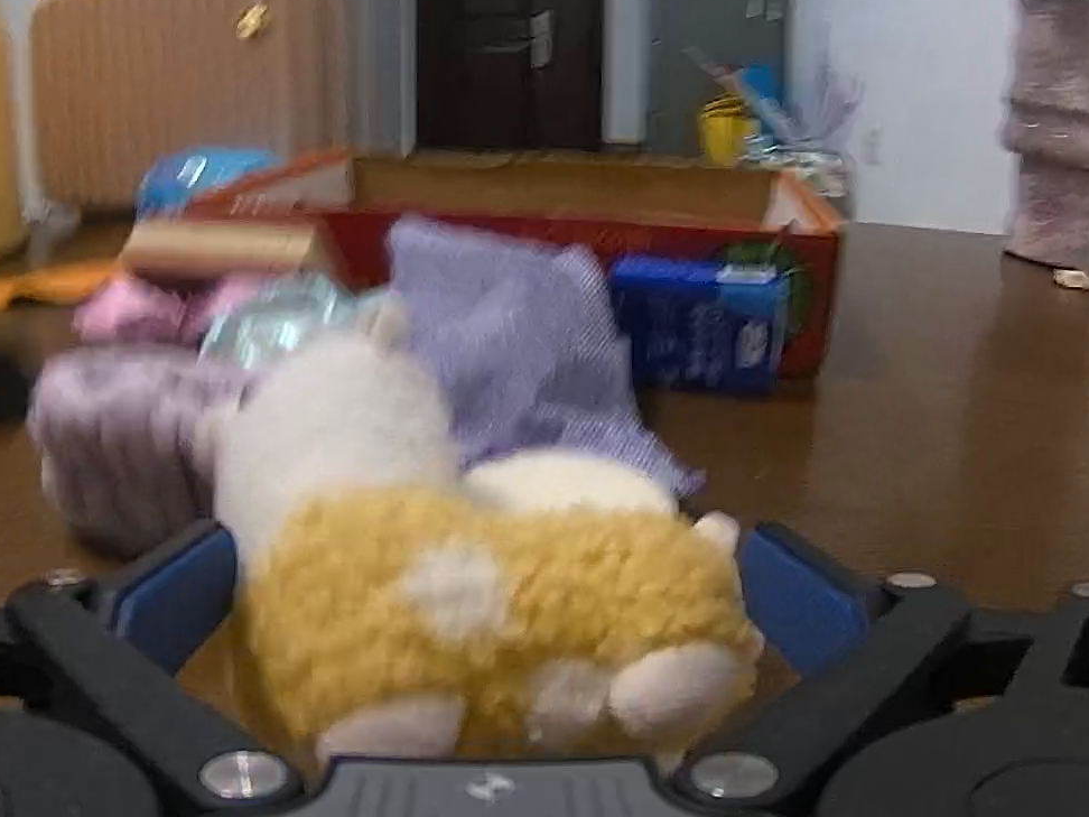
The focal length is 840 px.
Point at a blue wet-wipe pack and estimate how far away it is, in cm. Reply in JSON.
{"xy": [699, 322], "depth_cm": 34.5}
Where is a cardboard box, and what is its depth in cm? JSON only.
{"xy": [673, 226], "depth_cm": 36.0}
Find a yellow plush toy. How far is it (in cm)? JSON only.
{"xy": [407, 615], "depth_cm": 12.9}
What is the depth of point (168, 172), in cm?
61.8
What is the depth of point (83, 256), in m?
0.60
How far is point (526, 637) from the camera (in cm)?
13.3
